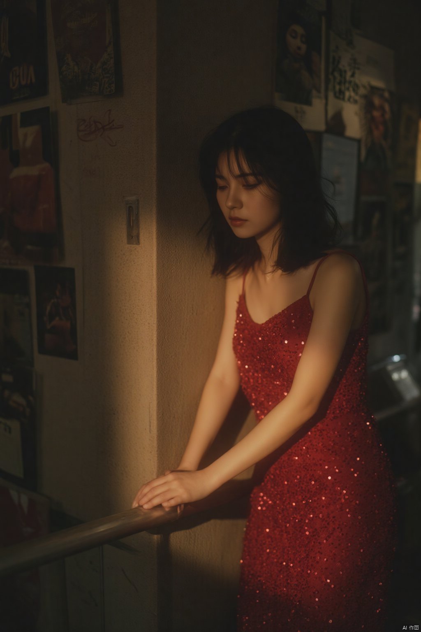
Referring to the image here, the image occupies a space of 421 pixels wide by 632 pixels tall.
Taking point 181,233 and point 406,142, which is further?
point 406,142

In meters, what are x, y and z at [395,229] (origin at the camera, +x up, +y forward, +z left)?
(0.37, 2.37, -0.79)

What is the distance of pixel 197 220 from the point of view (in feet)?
4.50

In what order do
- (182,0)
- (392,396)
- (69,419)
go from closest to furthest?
1. (182,0)
2. (69,419)
3. (392,396)

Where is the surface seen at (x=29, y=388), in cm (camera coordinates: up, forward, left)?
(-20, 155, 51)

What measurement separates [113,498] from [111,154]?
85 centimetres

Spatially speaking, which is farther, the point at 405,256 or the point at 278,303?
the point at 405,256

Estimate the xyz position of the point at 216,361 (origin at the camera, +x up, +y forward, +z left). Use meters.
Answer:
(-0.12, 1.44, -0.02)

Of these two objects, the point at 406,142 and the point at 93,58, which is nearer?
the point at 93,58

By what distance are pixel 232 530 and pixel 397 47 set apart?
1.91 m

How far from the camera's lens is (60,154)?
4.52 ft

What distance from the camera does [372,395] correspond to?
2102 mm

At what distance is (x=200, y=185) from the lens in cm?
135

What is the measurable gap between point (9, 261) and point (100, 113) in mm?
505

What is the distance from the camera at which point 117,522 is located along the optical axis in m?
1.08

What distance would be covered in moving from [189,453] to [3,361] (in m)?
0.63

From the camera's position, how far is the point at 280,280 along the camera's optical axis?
1.35 meters

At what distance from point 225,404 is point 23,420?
60 cm

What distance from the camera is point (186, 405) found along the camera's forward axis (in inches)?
55.0

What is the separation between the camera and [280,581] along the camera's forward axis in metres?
1.37

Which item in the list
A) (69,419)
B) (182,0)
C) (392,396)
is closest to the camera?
(182,0)

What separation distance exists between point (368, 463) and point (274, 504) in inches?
10.1

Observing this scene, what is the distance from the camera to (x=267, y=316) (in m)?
1.37
